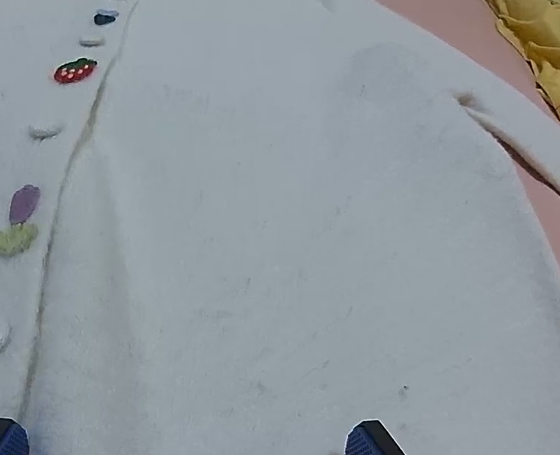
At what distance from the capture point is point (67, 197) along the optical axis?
14.3cm

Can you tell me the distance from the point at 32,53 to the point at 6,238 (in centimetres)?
13.5

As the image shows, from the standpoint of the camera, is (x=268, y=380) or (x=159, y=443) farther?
(x=268, y=380)

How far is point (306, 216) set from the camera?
0.184 metres

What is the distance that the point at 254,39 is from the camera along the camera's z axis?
0.280 m

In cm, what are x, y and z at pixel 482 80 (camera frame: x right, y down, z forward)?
(18.9, -13.9, 37.2)

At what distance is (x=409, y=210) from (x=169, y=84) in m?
0.131

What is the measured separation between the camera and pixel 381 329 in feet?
0.518

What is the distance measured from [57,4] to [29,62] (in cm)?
8.7

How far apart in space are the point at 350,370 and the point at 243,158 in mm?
100

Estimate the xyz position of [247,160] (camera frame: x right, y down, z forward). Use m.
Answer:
(-0.013, -0.029, 0.195)

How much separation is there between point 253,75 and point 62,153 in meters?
0.130

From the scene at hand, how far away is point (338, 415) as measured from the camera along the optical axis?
13.2 cm

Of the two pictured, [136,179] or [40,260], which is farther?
[136,179]

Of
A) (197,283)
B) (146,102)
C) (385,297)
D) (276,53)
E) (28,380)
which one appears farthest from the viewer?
(276,53)

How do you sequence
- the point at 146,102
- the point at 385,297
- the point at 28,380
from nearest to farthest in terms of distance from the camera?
the point at 28,380 < the point at 385,297 < the point at 146,102

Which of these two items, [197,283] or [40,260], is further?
[197,283]

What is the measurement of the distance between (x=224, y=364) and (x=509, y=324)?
127 millimetres

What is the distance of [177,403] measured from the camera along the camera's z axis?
0.118 m

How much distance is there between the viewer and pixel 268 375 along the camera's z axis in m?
0.134

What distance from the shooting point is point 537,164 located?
0.310 metres

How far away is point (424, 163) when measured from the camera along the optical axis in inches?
9.06

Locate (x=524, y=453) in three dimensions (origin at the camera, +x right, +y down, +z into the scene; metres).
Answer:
(0.099, 0.078, 0.140)
